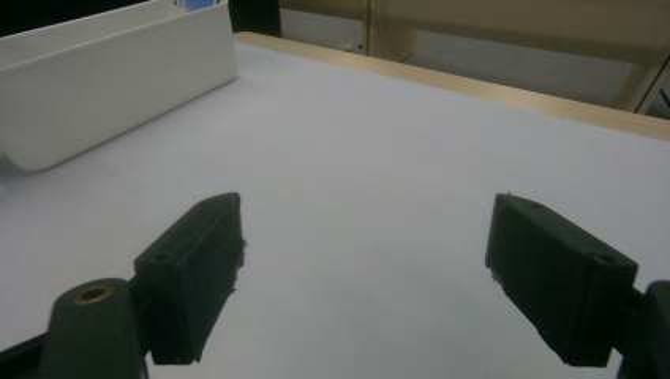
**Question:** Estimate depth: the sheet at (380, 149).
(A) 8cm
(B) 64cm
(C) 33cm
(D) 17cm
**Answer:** (C) 33cm

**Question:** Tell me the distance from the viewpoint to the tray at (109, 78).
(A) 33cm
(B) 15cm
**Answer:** (A) 33cm

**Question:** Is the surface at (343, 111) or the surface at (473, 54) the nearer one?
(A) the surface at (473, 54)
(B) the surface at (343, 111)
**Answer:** (B) the surface at (343, 111)

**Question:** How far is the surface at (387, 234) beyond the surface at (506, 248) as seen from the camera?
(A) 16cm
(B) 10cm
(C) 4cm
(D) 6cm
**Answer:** (A) 16cm

